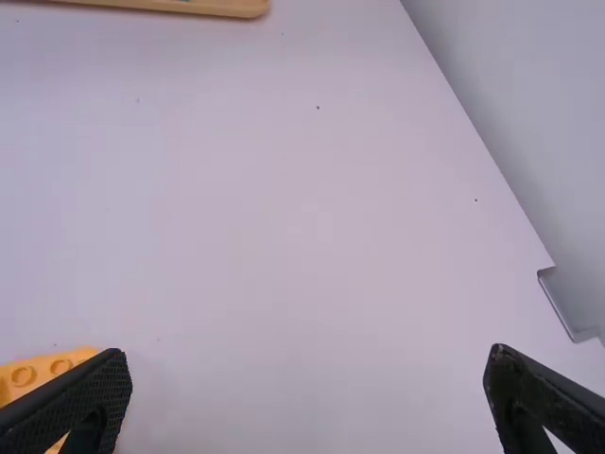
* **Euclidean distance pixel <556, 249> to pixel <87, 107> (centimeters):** 44
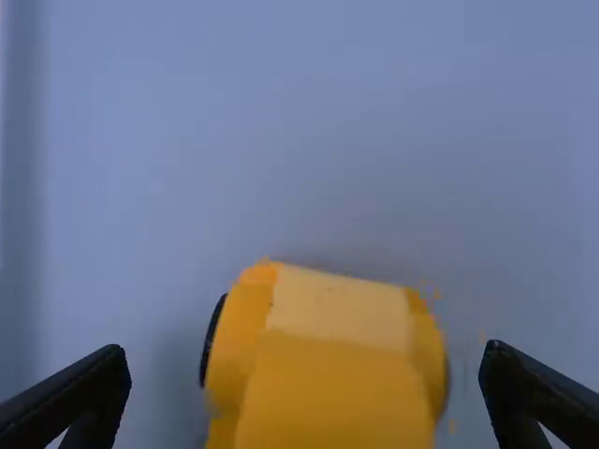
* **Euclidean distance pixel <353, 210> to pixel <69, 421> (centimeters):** 9
